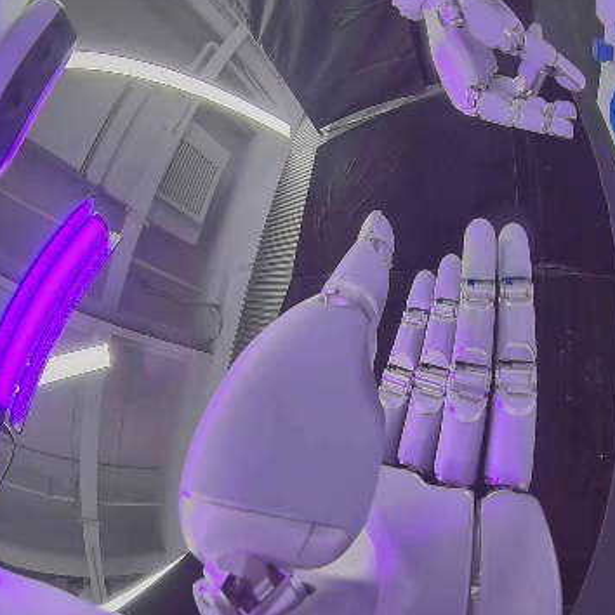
Input: please estimate depth for the spot at pixel column 299, row 82
Tell me briefly.
Output: About 1.13 metres.
Input: please estimate depth for the spot at pixel column 181, row 240
Tell me briefly.
Output: About 1.85 metres.
Input: please estimate depth for the spot at pixel column 304, row 270
Tell me briefly.
Output: About 1.22 metres.
Input: please estimate depth for the spot at pixel column 150, row 407
Tell me briefly.
Output: About 1.60 metres.
Input: please estimate depth for the spot at pixel column 160, row 134
Tell me briefly.
Output: About 1.43 metres.
